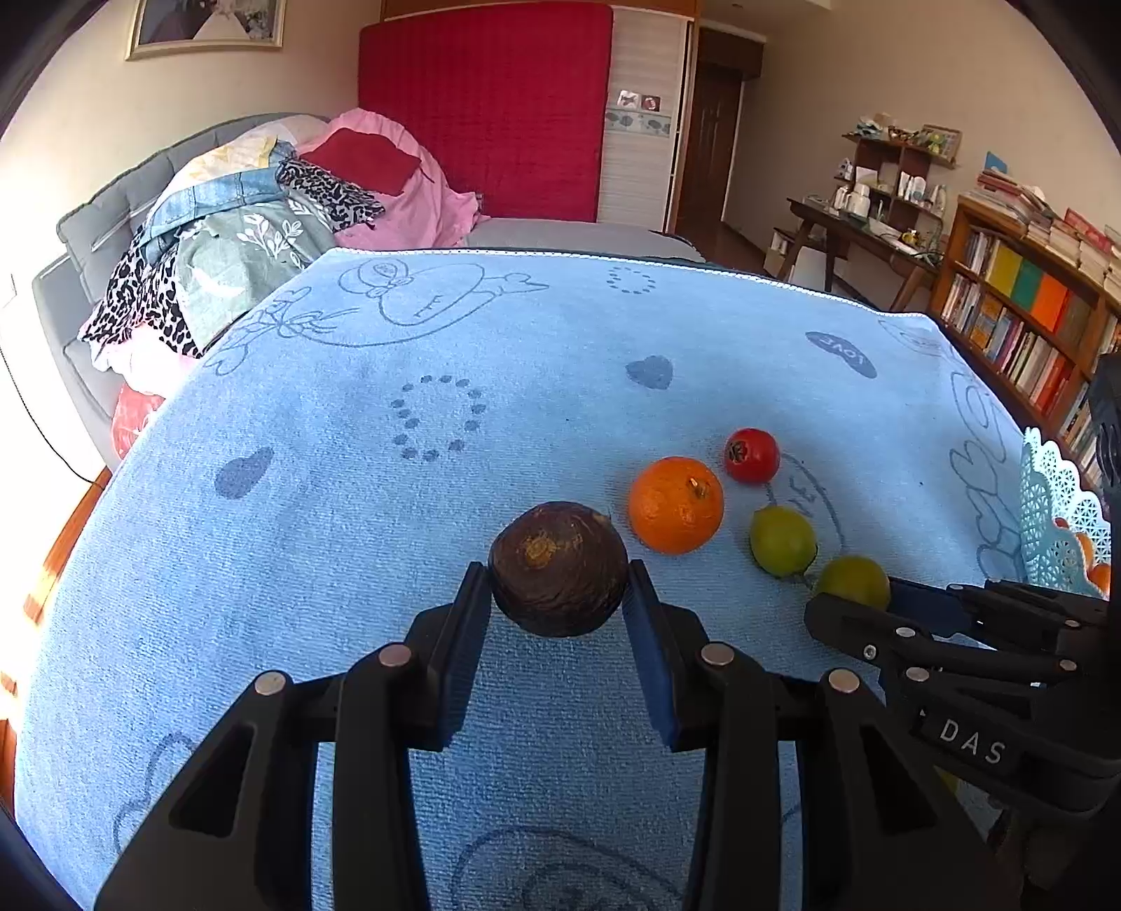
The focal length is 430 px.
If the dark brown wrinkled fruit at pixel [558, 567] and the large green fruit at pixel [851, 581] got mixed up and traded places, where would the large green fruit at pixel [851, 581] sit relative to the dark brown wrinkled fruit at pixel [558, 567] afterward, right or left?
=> left
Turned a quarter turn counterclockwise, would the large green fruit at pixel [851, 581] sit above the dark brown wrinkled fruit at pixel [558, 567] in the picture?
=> yes
